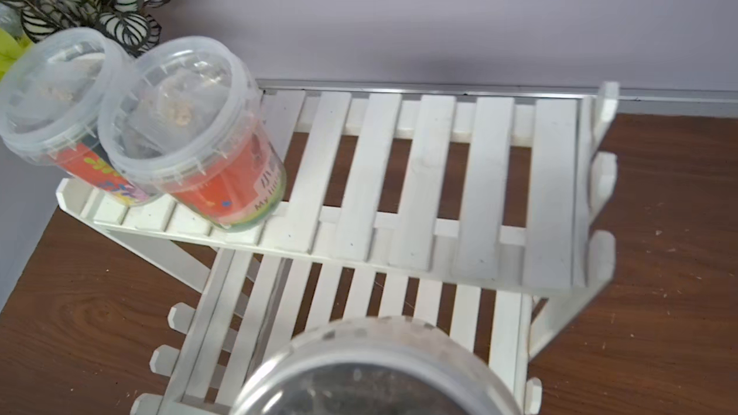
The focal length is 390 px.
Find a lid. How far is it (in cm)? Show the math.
Pixel: (48, 94)
Endpoints: (22, 155), (85, 28)
Size in pixels = √((85 - 22)² + (155 - 28)²) = 142 px
Physical size ≈ 6.9 cm
Depth = focal length · physical size / size in pixels = 390 · 6.9 / 142 = 19.0 cm
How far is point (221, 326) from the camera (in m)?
0.373
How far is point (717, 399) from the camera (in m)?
0.378
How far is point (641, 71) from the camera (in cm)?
49.6
